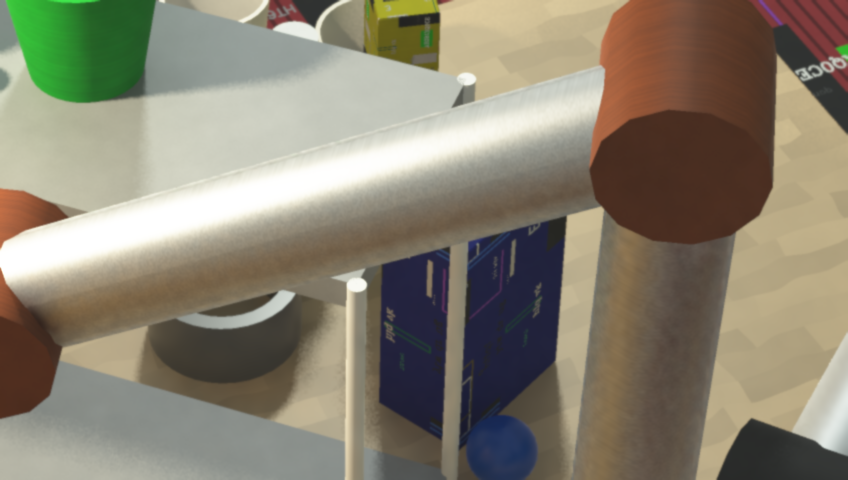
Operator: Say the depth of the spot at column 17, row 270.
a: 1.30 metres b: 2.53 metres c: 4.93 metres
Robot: a: 1.30 metres
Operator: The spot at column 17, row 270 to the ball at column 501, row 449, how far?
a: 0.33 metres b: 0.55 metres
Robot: b: 0.55 metres
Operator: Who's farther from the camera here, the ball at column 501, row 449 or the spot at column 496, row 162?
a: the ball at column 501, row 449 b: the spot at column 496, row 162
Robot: a: the ball at column 501, row 449
